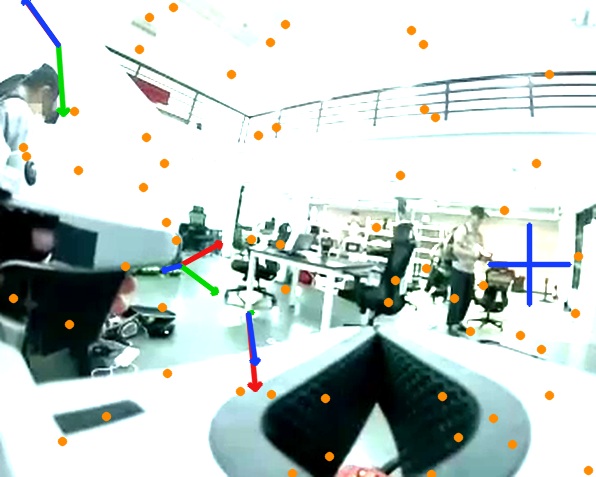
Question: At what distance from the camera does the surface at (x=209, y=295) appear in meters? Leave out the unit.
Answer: 3.69

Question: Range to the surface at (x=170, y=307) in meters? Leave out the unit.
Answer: 2.99

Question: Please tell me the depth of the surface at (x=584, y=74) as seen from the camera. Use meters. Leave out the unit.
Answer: 1.80

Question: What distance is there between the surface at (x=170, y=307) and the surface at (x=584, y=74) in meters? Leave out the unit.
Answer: 6.22

